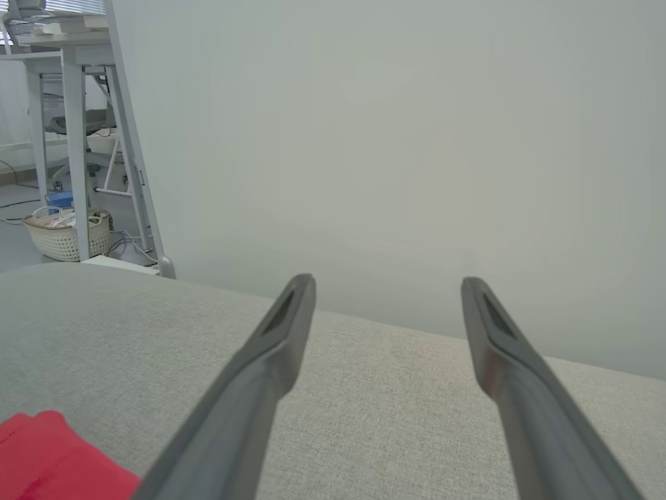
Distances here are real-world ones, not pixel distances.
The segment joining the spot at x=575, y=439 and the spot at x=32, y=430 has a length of 34.2 cm.
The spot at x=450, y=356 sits 41.4 cm from the camera.
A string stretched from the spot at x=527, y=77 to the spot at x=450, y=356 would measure 37.1 cm.
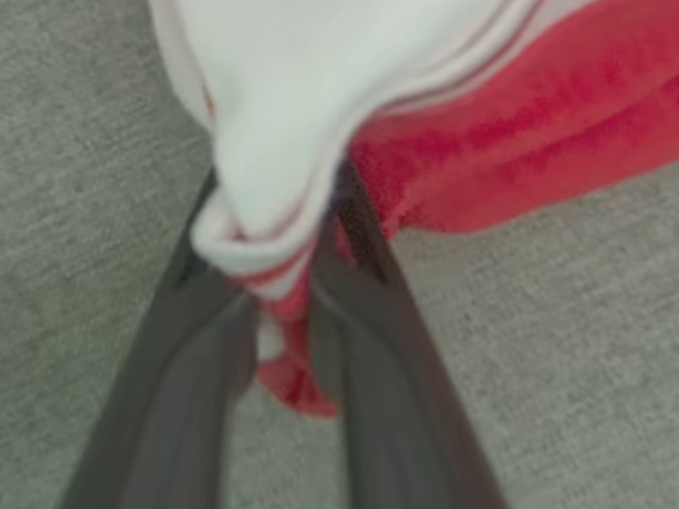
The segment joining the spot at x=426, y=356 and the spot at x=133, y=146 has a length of 5.4 cm.
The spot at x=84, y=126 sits 10.5 cm from the camera.
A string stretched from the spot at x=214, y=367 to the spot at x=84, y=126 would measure 4.9 cm.
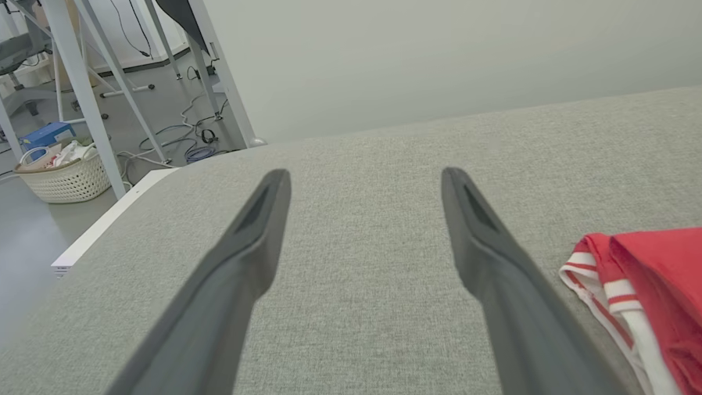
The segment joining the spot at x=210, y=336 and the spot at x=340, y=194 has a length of 29.7 cm.
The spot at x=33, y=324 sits 33.2 cm from the camera.
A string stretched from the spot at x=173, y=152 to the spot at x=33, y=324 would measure 131.7 cm.
